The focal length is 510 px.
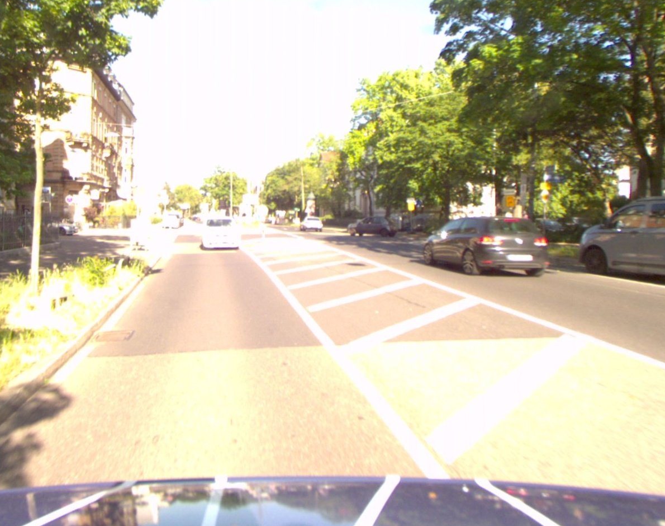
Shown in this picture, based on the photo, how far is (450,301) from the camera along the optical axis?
9.39m

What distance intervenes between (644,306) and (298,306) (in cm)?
561

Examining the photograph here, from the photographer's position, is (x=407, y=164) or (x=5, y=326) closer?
(x=5, y=326)

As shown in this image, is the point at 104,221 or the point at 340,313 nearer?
the point at 340,313

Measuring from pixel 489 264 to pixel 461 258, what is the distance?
116 centimetres

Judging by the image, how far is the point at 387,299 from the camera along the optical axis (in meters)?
9.57

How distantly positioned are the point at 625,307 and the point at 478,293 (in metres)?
2.16

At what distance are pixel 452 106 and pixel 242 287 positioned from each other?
32395mm

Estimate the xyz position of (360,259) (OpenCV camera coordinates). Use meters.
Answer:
(0.67, -0.13, 16.89)

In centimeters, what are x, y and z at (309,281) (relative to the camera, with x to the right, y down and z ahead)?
(-65, 41, 1176)

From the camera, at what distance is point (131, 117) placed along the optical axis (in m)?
66.1

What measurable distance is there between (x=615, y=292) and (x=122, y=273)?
33.8ft

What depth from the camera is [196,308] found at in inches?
358

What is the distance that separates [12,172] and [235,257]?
318 inches

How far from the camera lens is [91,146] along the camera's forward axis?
4332 cm

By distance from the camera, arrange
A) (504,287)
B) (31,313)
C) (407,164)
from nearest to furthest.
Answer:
(31,313) < (504,287) < (407,164)

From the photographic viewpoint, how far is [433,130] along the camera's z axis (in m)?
39.9

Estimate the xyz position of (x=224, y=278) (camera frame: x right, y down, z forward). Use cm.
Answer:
(-288, 40, 1283)

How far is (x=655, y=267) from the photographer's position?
44.4 feet

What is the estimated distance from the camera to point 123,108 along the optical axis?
6036 cm

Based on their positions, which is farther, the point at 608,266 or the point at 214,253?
the point at 214,253

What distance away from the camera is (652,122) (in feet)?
78.7

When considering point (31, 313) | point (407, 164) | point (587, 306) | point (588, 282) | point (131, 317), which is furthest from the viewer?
point (407, 164)
